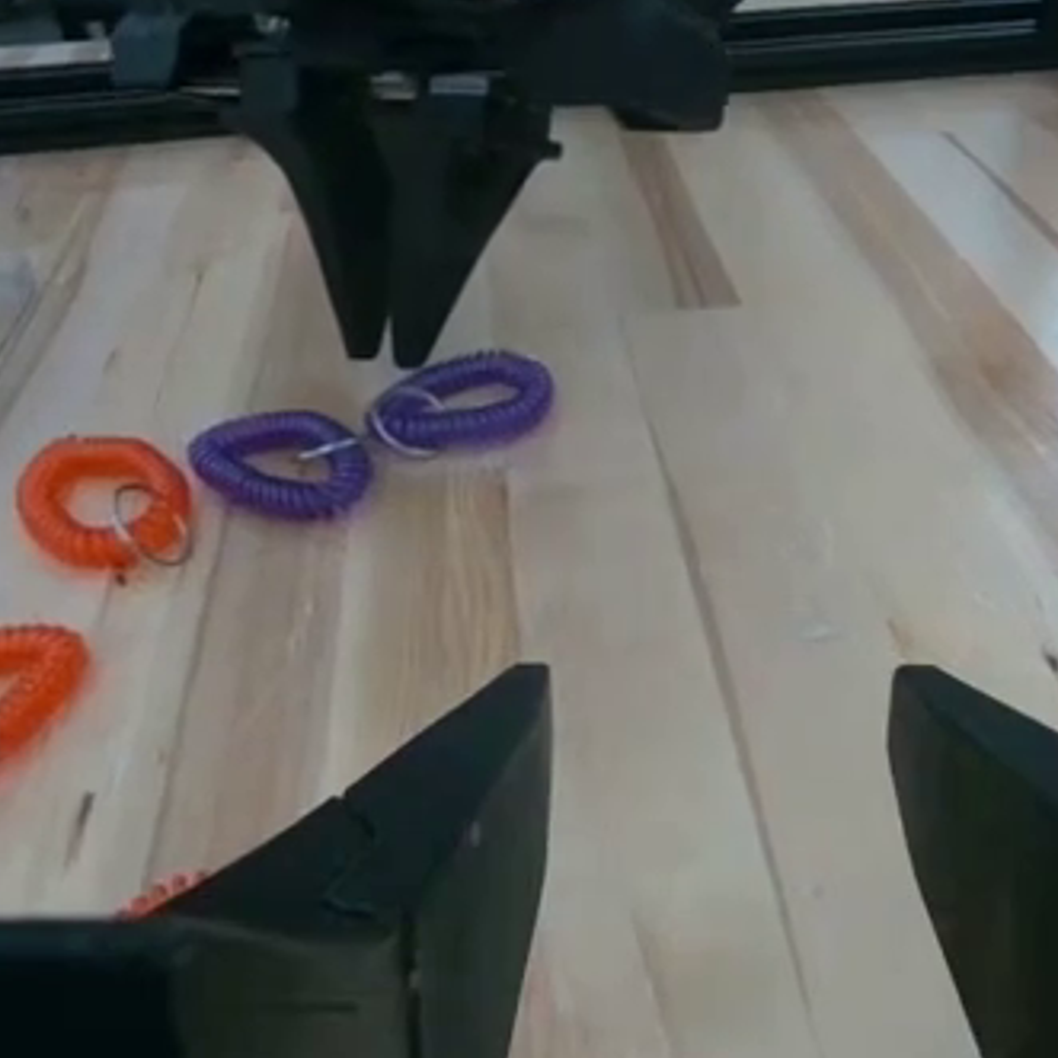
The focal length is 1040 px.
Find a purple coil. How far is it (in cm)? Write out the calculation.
Position in the image: (302, 433)
Edge pixels: (193, 466), (369, 466)
Size in pixels = 369 - 193 = 176 px
True size ≈ 5.1 cm
Depth = focal length × true size / size in pixels = 1040 × 5.1 / 176 = 30.1 cm
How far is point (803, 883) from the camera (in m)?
0.205
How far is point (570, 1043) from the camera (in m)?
0.183
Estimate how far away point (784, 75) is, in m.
0.552
